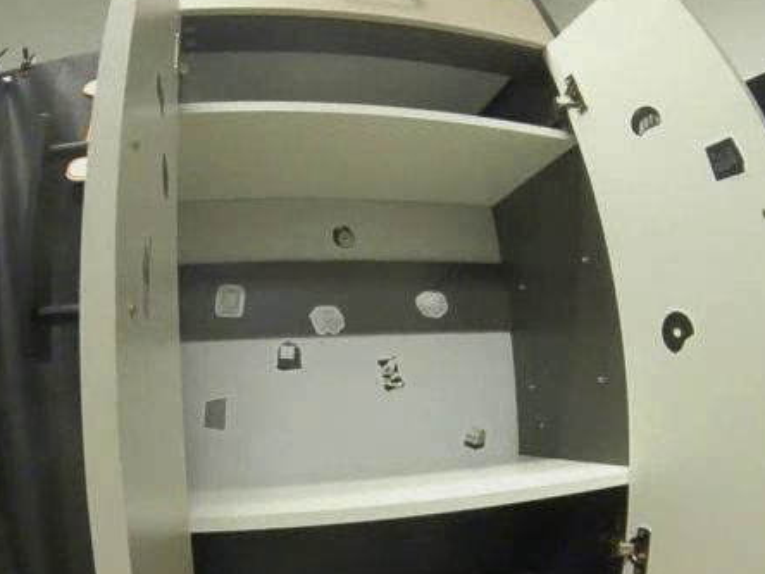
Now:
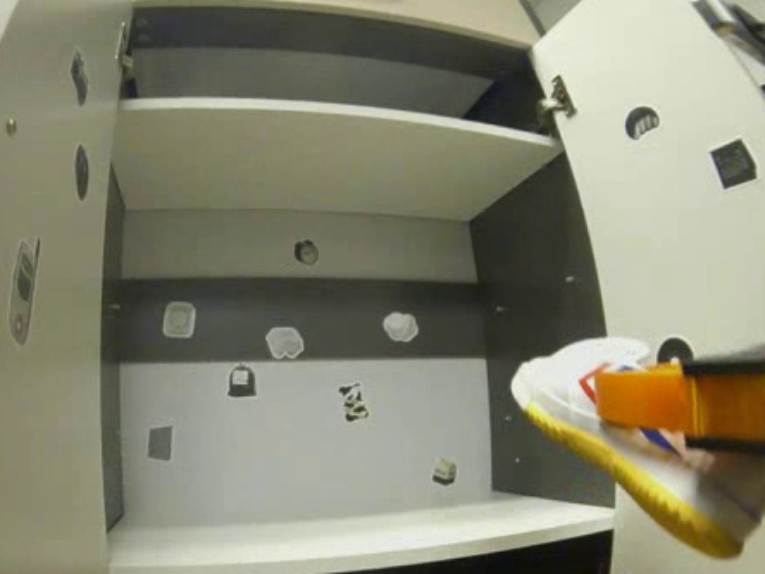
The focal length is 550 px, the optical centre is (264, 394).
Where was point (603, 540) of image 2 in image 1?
[620, 493]
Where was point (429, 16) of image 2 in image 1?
[451, 20]
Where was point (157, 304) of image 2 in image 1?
[210, 287]
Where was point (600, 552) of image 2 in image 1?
[617, 505]
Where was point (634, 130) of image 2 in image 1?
[639, 126]
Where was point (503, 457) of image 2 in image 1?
[528, 423]
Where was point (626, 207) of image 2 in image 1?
[632, 196]
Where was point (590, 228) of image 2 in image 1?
[601, 214]
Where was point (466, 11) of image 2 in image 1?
[484, 14]
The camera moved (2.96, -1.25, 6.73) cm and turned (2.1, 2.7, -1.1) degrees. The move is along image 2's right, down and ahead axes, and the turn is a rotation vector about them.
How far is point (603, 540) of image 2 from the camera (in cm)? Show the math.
Same point in image 1: (620, 493)
Lens distortion: too large to triangulate
Estimated depth ≈ 47.4 cm
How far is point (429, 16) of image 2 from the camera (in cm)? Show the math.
Same point in image 1: (451, 20)
Lens distortion: too large to triangulate
Estimated depth ≈ 49.3 cm
